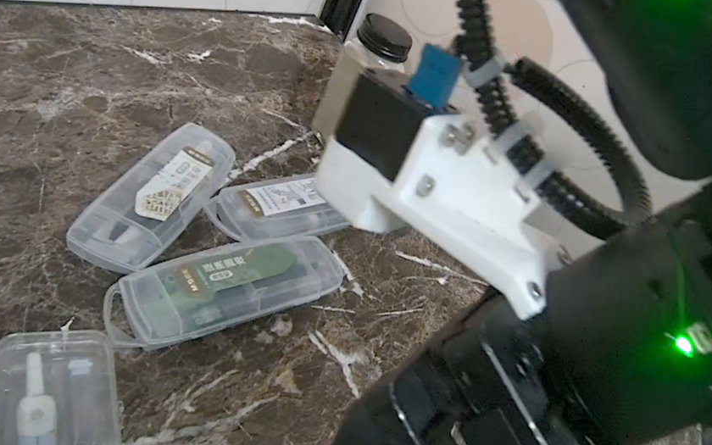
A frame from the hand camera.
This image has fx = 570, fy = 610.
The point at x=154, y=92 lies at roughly 44.8 cm from the camera.
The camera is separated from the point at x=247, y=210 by 37.2 cm.
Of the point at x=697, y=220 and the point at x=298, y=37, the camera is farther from the point at x=298, y=37.
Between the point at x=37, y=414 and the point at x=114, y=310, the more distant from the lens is the point at x=114, y=310.
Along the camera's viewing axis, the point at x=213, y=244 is 36.6 cm out.
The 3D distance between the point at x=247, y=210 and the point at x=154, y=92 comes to 13.9 cm.
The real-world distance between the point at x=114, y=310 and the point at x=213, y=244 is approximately 7.5 cm.
